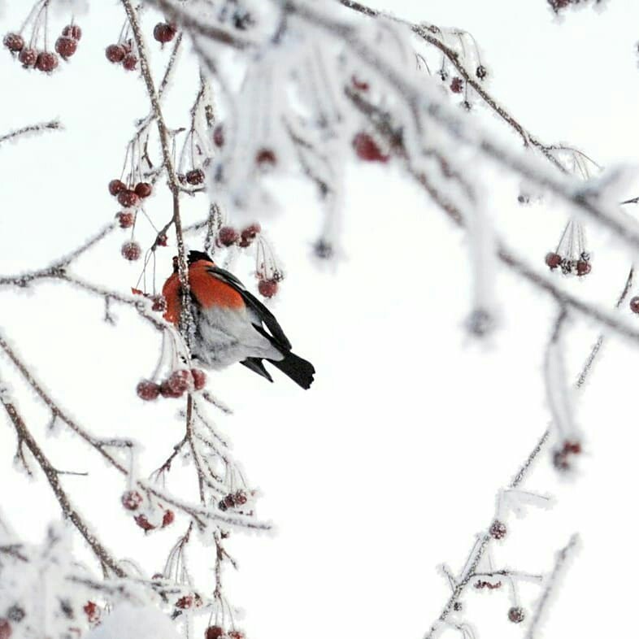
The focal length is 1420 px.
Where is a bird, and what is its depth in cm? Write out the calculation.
Pixel: (232, 323)
Opposite edges: (173, 271), (308, 387)
Span in the image = √((308 - 173)² + (387 - 271)²) = 178 px
Real span ≈ 16.4 cm
Distance from the camera = focal length × real span / span in the image = 1420 × 16.4 / 178 = 130.8 cm
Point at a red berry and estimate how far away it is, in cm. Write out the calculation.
Pixel: (367, 149)
Opposite edges: (354, 136), (387, 161)
Span in the image = √((387 - 354)² + (161 - 136)²) = 41 px
Real span ≈ 1.8 cm
Distance from the camera = focal length × real span / span in the image = 1420 × 1.8 / 41 = 62.3 cm
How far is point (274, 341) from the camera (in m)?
1.34
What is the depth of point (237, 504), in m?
1.01
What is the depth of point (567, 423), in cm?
62.1
